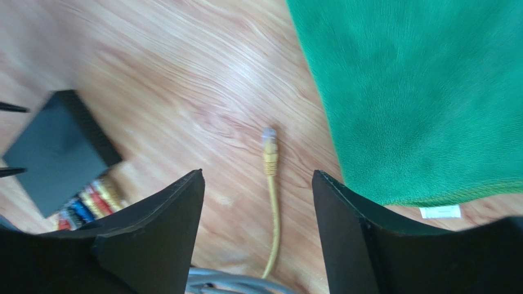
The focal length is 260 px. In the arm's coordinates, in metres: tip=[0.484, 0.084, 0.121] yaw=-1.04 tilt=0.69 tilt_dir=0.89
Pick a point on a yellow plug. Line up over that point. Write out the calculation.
Yellow plug: at (269, 132)
Where the gripper would land: (286, 141)
Offset right in the image ≈ -0.015 m
Offset up in the image ≈ 0.009 m
Image right, in the arm's axes = (cos(yaw), sin(yaw)) = (cos(-1.04), sin(-1.04)) = (0.506, -0.862)
Image up, in the arm's axes = (-sin(yaw), cos(yaw)) = (0.862, 0.506)
Move = offset right × image right + offset up × image up = -0.015 × (0.506, -0.862) + 0.009 × (0.862, 0.506) = (0.000, 0.017) m
Goal = tip + move = (0.484, 0.084) + (0.000, 0.017) = (0.484, 0.101) m
Distance to move = √(0.000² + 0.017²) = 0.017 m
Lined up before moving (within 0.02 m)? 0.017 < 0.02, so yes
